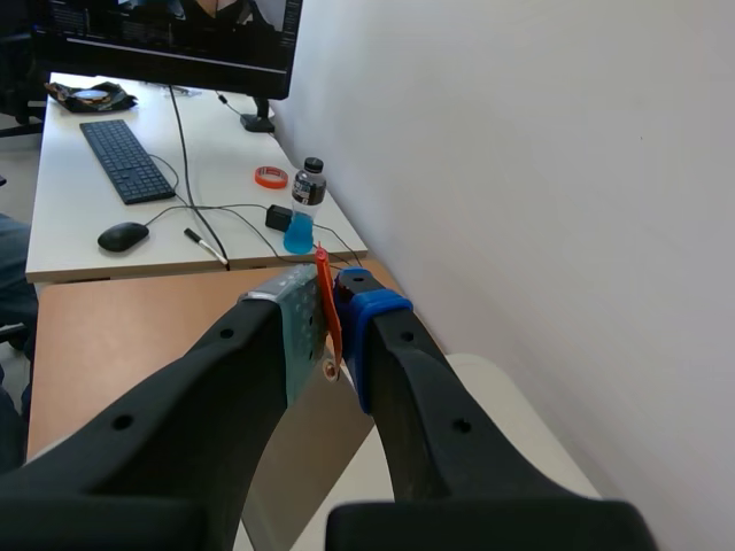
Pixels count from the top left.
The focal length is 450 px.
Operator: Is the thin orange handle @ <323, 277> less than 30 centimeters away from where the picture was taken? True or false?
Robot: true
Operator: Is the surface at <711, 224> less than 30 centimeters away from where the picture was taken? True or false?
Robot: false
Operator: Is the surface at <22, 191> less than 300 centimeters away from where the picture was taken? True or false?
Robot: true
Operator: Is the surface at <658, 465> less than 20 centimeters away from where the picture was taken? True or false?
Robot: false
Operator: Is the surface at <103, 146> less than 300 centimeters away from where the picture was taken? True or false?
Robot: true
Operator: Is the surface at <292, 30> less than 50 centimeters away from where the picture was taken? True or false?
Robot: false
